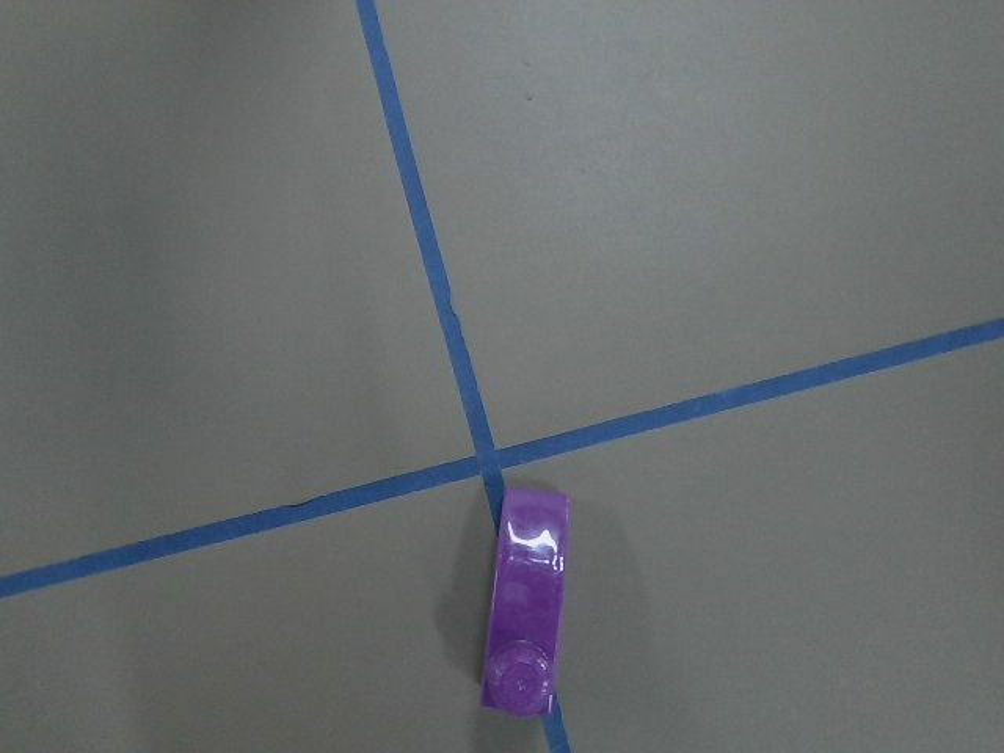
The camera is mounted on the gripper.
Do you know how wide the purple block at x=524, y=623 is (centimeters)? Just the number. 2.9
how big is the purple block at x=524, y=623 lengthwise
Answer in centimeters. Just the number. 9.6
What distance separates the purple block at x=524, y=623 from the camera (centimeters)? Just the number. 31.6
